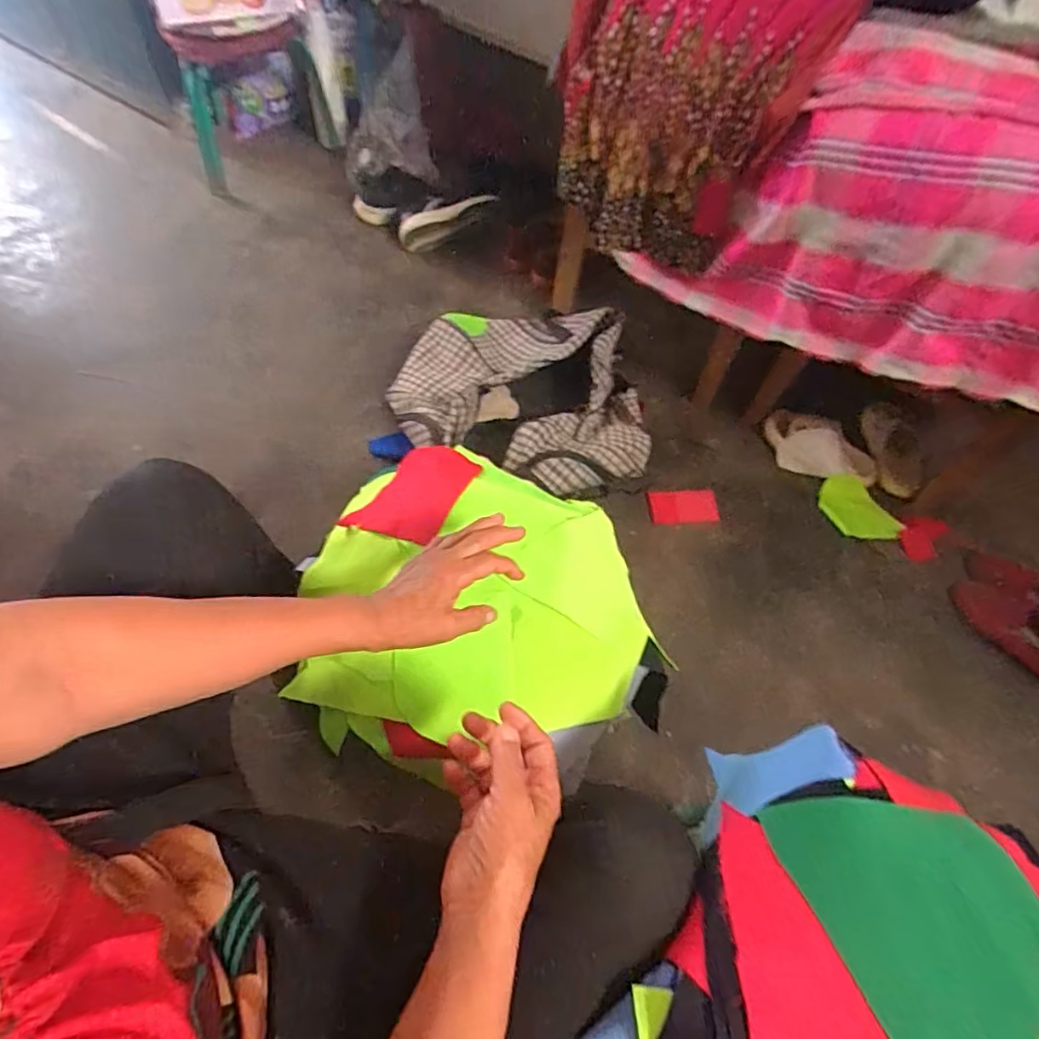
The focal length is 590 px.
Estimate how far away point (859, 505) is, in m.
1.137
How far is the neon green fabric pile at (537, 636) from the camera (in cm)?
61.2
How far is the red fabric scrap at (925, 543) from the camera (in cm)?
110.9
